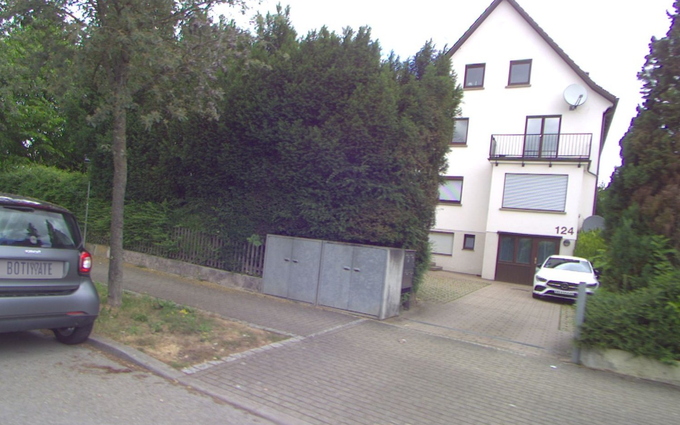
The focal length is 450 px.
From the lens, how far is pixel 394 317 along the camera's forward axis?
27.7 feet

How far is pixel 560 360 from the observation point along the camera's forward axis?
6650 millimetres

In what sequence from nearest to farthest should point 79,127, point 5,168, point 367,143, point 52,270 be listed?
1. point 52,270
2. point 367,143
3. point 79,127
4. point 5,168

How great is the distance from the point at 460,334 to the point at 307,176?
411 centimetres

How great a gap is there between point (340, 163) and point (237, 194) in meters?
2.61

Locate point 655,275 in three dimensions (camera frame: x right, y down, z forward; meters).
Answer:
(4.63, 0.90, 6.79)

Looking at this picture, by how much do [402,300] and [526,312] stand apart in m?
4.41

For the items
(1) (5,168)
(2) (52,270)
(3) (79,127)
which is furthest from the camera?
(1) (5,168)

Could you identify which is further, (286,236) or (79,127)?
(79,127)

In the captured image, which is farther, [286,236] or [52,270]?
[286,236]

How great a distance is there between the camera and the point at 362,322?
25.1ft

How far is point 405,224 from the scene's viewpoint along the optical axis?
9080 mm

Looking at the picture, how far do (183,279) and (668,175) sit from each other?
9.26 meters

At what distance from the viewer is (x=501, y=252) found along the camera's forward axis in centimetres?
2027

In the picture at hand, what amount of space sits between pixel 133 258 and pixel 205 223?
2.71 meters

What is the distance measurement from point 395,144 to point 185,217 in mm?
5395

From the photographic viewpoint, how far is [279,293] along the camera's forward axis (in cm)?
911

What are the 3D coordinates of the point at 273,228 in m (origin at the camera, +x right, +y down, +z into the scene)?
(-1.42, 0.33, 9.50)

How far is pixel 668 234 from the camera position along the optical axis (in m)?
6.89

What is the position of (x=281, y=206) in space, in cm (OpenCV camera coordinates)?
(-122, -13, 937)

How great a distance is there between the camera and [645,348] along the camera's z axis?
6.12 m

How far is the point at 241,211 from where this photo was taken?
32.4 ft

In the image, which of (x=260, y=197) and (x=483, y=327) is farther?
(x=260, y=197)
